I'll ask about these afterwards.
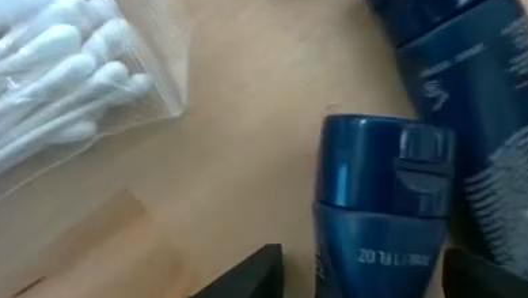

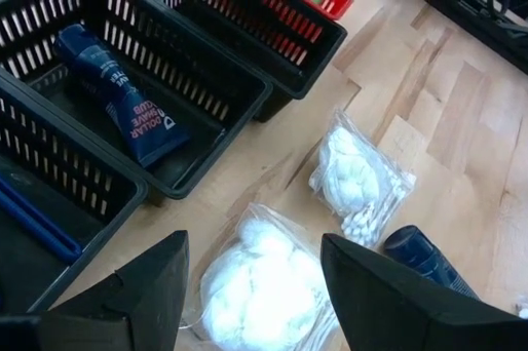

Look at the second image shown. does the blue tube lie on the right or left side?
left
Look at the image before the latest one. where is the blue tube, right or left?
right
